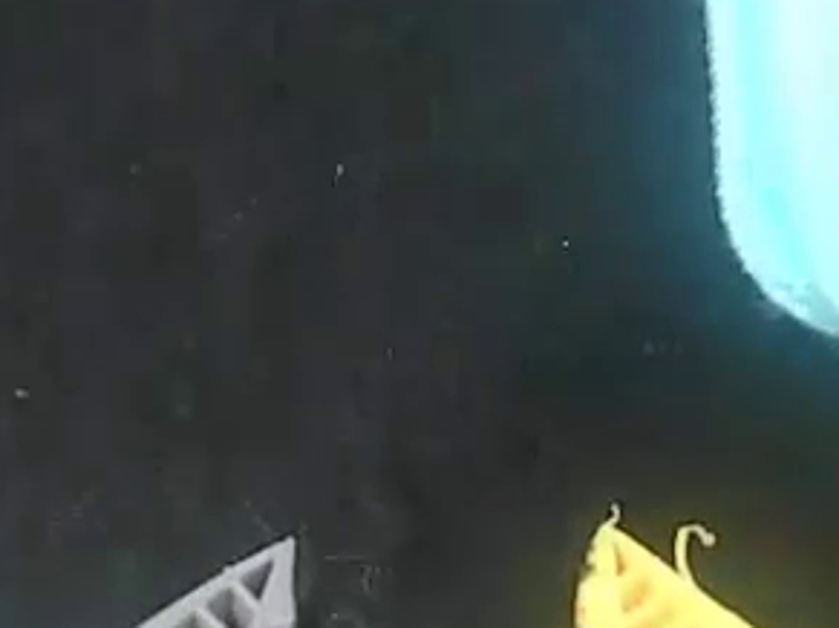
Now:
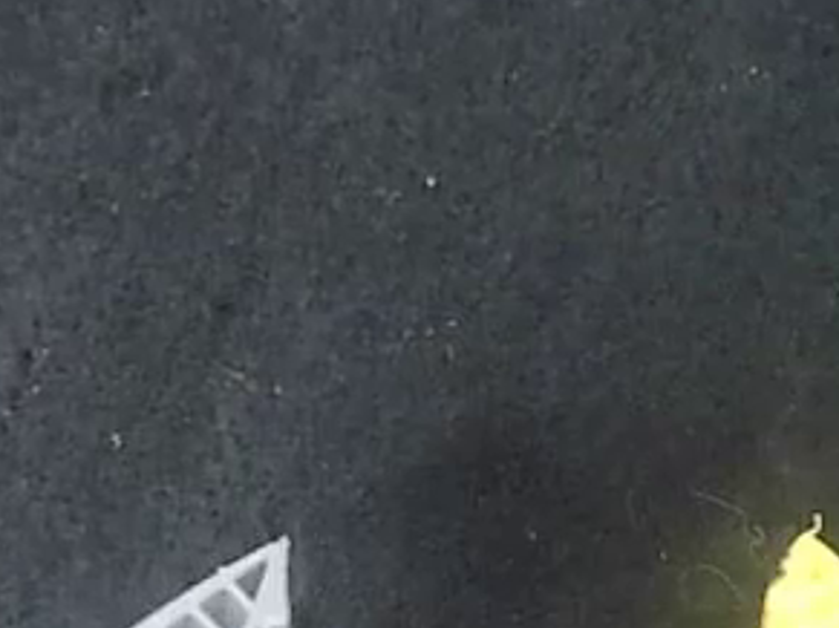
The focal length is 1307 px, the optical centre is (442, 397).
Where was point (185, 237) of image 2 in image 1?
out of view
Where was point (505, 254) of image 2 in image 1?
[119, 427]
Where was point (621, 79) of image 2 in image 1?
[157, 257]
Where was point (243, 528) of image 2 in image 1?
out of view
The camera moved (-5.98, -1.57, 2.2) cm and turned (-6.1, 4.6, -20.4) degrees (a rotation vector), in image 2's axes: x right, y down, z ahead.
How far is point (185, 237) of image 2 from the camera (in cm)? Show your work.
Match in image 1: out of view, so can't triangulate
Depth by eye: about 14.7 cm
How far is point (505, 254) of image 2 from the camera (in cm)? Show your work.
Match in image 1: (119, 427)
Lens distortion: small
Corrected for the turn = (119, 427) rotated by (6.1, -4.6, 20.4) degrees = (39, 152)
Disparity in x = 39 - 505 = -466 px
Pixels from centre = 39 - 442 = -403 px
Depth = (focal length * move right - pixels from centre * move ahead) / disparity = (1307 * (-5.98) - (-403) * 2.2) / (-466) = (-7815.86 - (-886.6)) / (-466) = -6929.26 / (-466) = 14.9 cm
